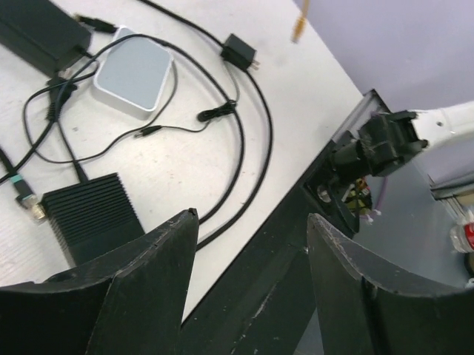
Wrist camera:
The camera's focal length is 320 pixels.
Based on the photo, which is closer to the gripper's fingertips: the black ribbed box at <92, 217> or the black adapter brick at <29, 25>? The black ribbed box
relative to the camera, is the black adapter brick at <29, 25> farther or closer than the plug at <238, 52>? Closer
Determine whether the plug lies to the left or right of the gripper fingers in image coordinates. Left
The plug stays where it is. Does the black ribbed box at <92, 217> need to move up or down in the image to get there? Up
